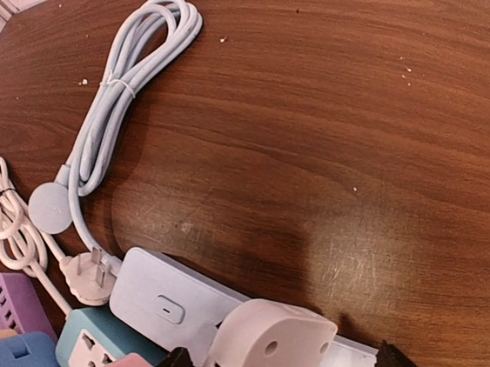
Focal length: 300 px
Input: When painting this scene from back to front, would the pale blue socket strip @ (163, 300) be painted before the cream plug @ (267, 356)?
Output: Yes
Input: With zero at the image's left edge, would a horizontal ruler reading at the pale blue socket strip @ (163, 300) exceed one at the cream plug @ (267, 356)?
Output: No
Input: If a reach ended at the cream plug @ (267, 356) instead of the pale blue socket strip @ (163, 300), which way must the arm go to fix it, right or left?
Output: Left
